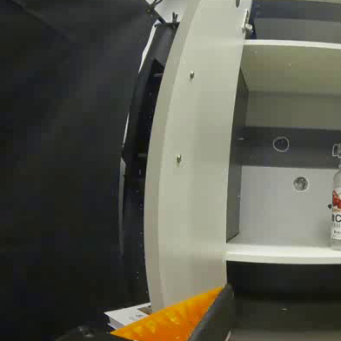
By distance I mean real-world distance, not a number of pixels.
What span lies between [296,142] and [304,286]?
44.2 cm

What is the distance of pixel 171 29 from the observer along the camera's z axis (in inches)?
46.42

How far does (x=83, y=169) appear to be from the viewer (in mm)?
873

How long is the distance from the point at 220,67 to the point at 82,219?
2.255 ft

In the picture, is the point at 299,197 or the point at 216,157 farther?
the point at 299,197

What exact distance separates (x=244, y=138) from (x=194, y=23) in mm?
508

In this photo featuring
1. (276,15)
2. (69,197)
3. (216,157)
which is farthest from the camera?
(69,197)

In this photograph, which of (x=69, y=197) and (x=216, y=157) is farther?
(x=69, y=197)

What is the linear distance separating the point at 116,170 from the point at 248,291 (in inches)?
24.82

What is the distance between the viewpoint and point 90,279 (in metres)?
0.856

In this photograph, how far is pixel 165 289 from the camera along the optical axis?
0.221 metres

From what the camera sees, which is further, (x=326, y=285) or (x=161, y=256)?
(x=326, y=285)

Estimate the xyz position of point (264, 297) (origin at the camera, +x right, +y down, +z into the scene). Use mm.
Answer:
(210, 379, 627)

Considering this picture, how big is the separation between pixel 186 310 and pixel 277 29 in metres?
0.756

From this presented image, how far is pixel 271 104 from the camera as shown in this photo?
0.704m

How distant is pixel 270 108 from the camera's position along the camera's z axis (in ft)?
2.310

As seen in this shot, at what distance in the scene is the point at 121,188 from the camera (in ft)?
3.343

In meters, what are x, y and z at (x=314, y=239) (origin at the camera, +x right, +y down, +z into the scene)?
(0.351, 0.207, 0.616)

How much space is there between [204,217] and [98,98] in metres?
0.739

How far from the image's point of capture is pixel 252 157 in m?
0.708

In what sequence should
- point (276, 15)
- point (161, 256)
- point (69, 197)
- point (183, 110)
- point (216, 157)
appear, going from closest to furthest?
1. point (161, 256)
2. point (183, 110)
3. point (216, 157)
4. point (276, 15)
5. point (69, 197)

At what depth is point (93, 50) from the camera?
870 millimetres

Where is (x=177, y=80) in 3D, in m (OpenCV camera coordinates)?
(0.001, -0.090, 0.242)
